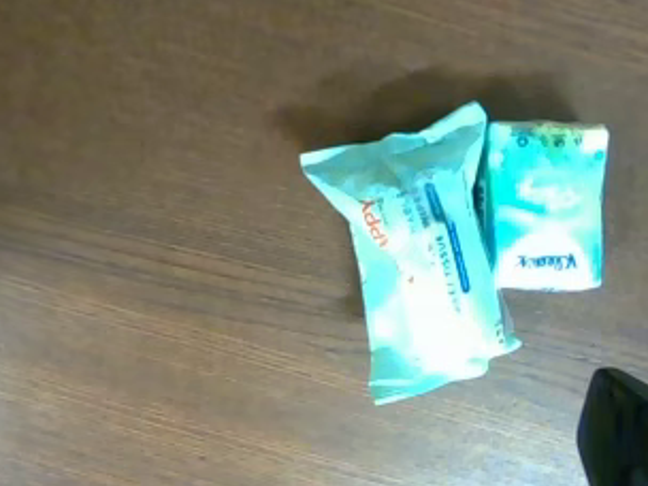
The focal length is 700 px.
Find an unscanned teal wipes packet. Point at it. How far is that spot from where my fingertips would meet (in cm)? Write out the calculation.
Where the fingertips would meet: at (239, 413), depth ≈ 9.5 cm
Unscanned teal wipes packet: at (397, 180), depth ≈ 31.0 cm
Ahead = object depth - fingertip depth = 31.0 - 9.5 = 21.5 cm
Right of the fingertips ≈ 6.8 cm
Down from the fingertips ≈ -2.8 cm
Straight-line distance = √(ahead² + right² + down²) = √(21.5² + 6.8² + (-2.8)²) = 22.7 cm
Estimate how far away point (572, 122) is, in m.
0.336
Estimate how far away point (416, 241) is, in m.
0.301
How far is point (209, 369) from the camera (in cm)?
35.5
